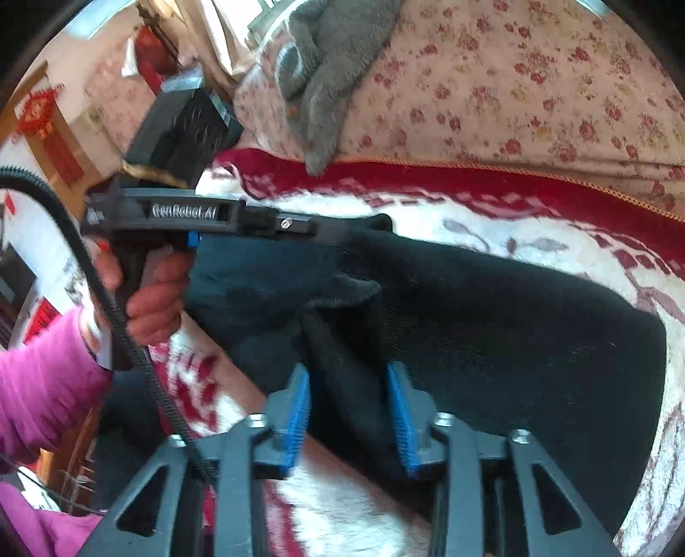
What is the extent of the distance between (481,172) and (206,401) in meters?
0.413

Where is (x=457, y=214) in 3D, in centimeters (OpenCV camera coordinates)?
(11.6, -9.2, 24.2)

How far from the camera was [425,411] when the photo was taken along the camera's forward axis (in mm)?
84

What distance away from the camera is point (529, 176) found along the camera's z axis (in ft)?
0.810

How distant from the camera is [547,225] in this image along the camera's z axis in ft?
0.589

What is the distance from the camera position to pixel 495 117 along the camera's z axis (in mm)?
248

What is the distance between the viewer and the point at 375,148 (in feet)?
1.351

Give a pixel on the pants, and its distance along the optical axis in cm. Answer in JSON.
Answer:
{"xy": [492, 321], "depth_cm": 11.5}

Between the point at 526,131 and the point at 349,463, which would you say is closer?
the point at 349,463

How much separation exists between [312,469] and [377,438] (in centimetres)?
5.8

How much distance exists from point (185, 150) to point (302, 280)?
131 mm

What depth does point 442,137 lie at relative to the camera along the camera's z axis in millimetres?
319

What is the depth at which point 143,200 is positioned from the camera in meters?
0.090

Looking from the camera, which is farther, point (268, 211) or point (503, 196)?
point (503, 196)

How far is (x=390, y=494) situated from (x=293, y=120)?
26.12 inches

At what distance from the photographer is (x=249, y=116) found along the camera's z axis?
670mm

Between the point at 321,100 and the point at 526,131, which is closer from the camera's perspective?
the point at 526,131

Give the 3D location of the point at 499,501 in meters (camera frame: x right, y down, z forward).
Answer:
(0.044, 0.056, 0.049)
